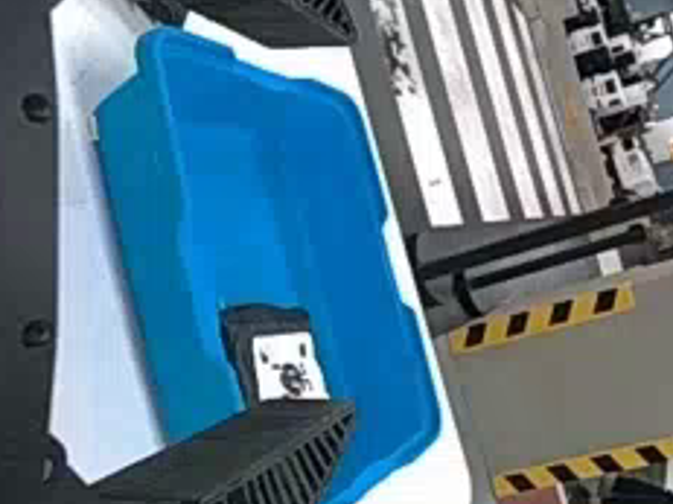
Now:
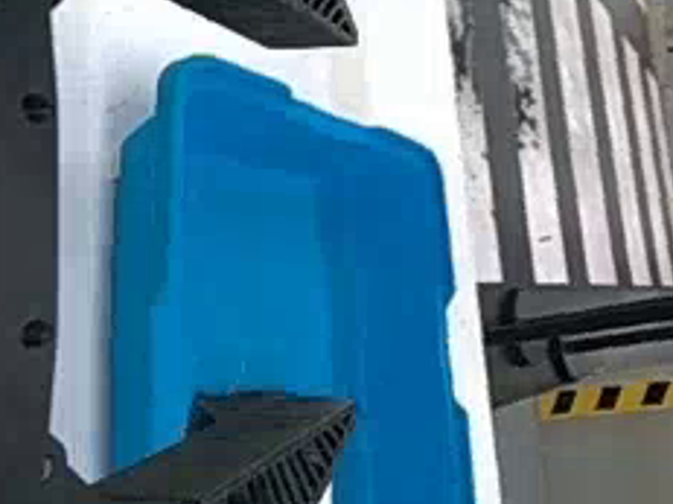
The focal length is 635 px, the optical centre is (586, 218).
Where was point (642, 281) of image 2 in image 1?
[534, 213]
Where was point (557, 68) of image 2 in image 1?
[422, 8]
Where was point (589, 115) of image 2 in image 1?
[461, 54]
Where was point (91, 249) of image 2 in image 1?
[91, 200]
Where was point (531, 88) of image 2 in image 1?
[399, 32]
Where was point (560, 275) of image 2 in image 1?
[454, 216]
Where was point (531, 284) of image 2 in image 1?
[428, 227]
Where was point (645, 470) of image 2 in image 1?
[560, 383]
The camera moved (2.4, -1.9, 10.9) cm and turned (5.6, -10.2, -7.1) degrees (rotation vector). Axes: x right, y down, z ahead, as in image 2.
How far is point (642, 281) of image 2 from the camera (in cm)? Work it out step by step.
Same point in image 1: (534, 213)
Lens distortion: small
With the camera's turn undone = (534, 213) rotated by (-5.6, 10.2, 7.1) degrees = (644, 276)
Shift in y = 276 - 281 = -5 px, too small to triangulate
Depth by eye ~ 453.5 cm
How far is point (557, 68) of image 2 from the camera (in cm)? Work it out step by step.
Same point in image 1: (422, 8)
Lens distortion: small
With the camera's turn undone = (422, 8) rotated by (-5.6, 10.2, 7.1) degrees = (563, 69)
Shift in x = 563 - 557 = 6 px, too small to triangulate
Depth by eye ~ 358.1 cm
